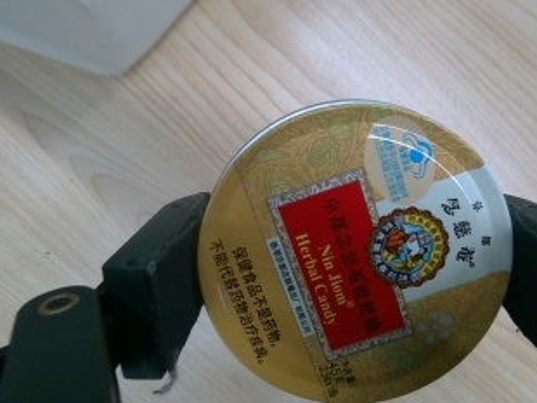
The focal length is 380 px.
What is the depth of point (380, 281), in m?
0.08
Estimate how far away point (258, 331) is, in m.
0.08
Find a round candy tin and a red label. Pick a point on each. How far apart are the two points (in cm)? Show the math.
Round candy tin: at (355, 241), depth ≈ 7.7 cm
Red label: at (328, 220), depth ≈ 7.6 cm
Offset across the image ≈ 0.7 cm
Depth offset = 7.7 - 7.6 = 0.1 cm
Distance = √(offset across the image² + depth offset²) = √(0.7² + 0.1²) = 0.7 cm
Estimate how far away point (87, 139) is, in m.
0.19
